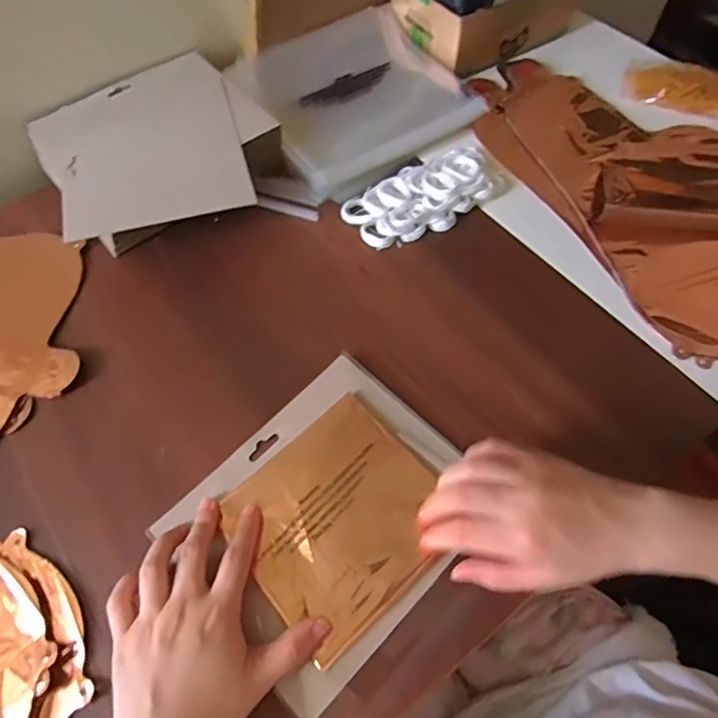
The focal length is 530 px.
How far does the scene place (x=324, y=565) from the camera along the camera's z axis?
1.153ft

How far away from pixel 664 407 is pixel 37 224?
0.587 m

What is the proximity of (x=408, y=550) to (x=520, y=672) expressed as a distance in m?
0.226

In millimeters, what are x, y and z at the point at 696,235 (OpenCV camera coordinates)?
(316, -116, 510)

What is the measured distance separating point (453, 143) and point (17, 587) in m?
0.545

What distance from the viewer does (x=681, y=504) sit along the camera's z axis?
1.049 feet

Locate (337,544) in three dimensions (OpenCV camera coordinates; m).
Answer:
(-0.014, 0.125, 0.357)

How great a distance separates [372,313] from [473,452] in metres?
0.160

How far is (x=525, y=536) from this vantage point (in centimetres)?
30.2

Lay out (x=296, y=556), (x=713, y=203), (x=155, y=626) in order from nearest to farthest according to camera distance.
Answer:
(x=155, y=626), (x=296, y=556), (x=713, y=203)

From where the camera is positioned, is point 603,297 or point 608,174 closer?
point 603,297

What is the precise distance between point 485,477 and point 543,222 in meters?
0.293

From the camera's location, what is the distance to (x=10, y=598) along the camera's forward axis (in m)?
0.340

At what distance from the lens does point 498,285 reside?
472 millimetres

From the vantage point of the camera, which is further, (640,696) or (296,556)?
(640,696)

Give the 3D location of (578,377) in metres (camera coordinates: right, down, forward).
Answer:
(0.173, 0.015, 0.426)

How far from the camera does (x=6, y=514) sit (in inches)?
14.71

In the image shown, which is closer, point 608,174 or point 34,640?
point 34,640

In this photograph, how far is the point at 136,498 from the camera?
38.2 cm

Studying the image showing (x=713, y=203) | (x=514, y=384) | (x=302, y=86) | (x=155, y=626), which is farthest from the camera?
(x=302, y=86)

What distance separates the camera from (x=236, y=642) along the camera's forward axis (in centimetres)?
31.1

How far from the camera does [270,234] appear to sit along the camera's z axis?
0.498 meters

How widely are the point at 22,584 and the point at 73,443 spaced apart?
10.2cm
